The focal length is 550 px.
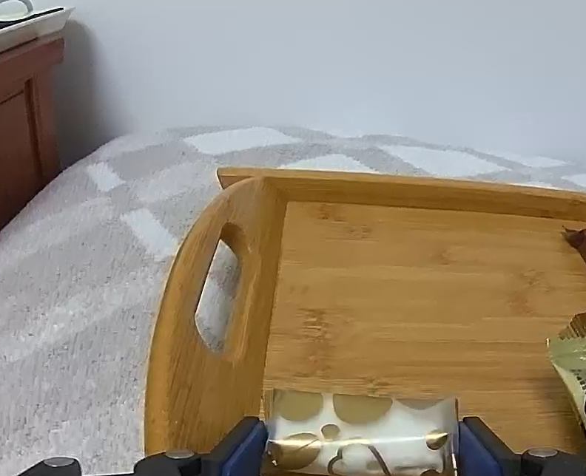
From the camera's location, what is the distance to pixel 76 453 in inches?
7.22

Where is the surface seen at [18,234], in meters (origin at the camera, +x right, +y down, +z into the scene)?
(-0.194, -0.007, 0.356)

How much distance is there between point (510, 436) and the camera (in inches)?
6.81

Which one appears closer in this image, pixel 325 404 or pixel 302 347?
pixel 325 404

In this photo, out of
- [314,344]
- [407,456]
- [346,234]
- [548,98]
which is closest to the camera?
[407,456]

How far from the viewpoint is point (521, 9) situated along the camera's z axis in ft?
1.610

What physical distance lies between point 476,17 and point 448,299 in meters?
0.375

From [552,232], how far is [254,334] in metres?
0.197

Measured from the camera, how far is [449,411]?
0.471ft

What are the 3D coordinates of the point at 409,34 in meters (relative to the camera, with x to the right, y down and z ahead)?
(0.110, -0.205, 0.517)

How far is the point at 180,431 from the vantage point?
14.8cm

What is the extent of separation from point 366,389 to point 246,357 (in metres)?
0.046

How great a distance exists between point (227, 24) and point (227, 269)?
35.4 centimetres

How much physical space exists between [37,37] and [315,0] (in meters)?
0.267

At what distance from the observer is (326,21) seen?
1.699ft

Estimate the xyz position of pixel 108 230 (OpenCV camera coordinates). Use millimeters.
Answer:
(-118, -7, 340)

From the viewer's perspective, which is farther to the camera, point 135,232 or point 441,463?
point 135,232

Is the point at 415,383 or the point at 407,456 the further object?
the point at 415,383

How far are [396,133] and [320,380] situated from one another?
412 millimetres

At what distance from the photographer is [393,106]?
0.553 meters

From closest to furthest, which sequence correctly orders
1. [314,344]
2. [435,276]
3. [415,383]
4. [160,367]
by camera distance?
1. [160,367]
2. [415,383]
3. [314,344]
4. [435,276]

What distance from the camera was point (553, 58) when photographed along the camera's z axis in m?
0.510

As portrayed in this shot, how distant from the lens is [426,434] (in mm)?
139
